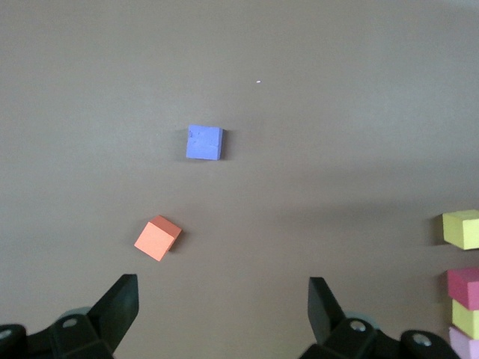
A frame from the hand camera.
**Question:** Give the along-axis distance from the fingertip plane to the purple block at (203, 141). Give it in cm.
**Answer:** About 39.0 centimetres along the axis.

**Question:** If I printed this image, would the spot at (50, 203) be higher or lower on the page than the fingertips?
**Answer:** In the image, the spot at (50, 203) appears higher than the fingertips.

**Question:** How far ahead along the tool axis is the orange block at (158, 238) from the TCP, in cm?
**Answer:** 39.7 centimetres along the approach axis.

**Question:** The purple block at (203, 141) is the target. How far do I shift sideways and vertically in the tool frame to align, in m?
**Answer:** It's 0.061 metres left and 0.105 metres up.

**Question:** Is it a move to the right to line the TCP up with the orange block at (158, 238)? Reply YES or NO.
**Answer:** NO

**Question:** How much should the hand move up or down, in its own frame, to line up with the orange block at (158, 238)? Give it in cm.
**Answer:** Go 8.1 centimetres down.

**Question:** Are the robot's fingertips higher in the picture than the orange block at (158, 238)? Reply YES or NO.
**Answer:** NO.

